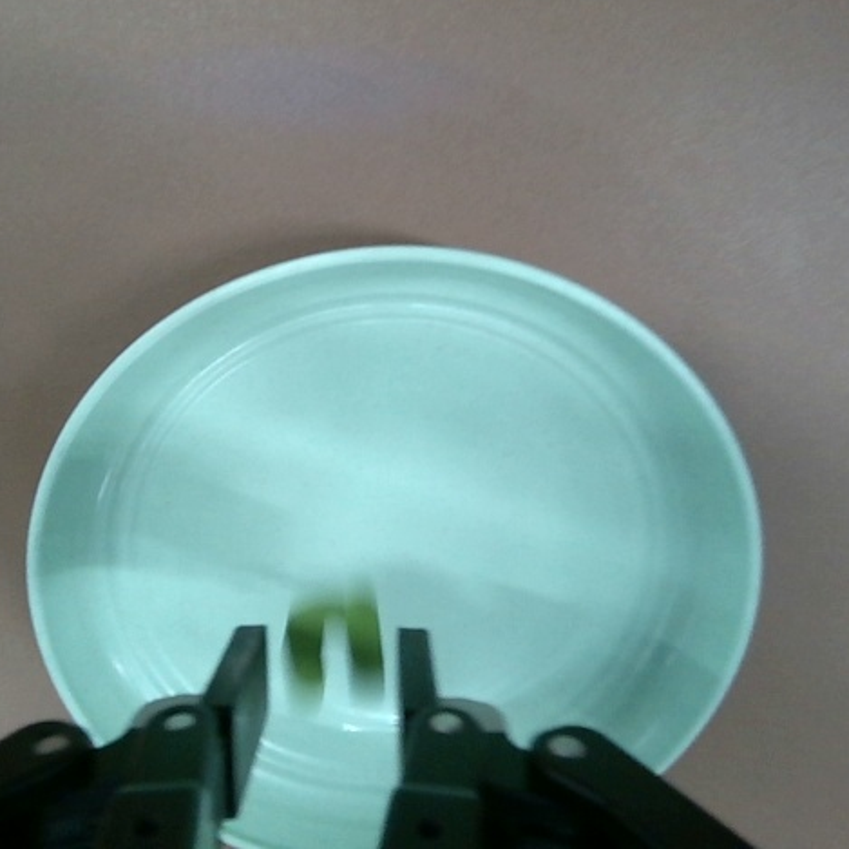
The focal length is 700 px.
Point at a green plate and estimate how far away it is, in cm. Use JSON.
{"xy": [442, 428], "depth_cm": 19.5}
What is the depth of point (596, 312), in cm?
16.8
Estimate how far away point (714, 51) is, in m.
0.17
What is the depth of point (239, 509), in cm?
20.1
